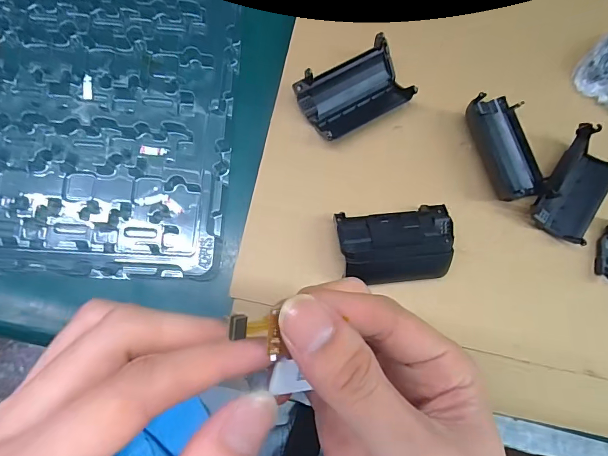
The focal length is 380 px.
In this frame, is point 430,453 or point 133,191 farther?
point 133,191

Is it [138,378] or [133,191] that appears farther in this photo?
[133,191]

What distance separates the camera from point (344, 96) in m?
0.266

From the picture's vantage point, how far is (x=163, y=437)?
0.330 metres

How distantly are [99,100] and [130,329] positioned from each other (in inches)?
8.34

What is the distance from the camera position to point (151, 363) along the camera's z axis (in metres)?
0.115

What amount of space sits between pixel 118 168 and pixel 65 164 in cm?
3.5

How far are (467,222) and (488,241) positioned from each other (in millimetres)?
19

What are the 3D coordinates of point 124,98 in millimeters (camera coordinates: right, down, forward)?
(-128, -92, 273)

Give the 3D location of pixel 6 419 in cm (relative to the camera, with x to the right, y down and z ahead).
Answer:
(-8.7, 5.6, 11.2)

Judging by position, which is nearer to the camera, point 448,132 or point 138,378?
point 138,378

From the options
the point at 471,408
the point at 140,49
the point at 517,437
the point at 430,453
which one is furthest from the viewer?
the point at 140,49

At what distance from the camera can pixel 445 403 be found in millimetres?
140

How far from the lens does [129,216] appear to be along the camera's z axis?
256 mm

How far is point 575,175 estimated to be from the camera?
0.270 metres

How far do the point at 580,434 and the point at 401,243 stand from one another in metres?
0.177

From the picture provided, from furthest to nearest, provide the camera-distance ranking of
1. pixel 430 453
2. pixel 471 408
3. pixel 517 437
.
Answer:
pixel 517 437 → pixel 471 408 → pixel 430 453

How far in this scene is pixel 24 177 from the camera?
0.257m

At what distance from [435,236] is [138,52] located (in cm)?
24.7

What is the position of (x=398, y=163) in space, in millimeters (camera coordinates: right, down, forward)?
(66, -45, 267)

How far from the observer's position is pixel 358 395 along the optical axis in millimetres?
118

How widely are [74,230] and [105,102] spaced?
0.306ft

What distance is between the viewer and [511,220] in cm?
26.5
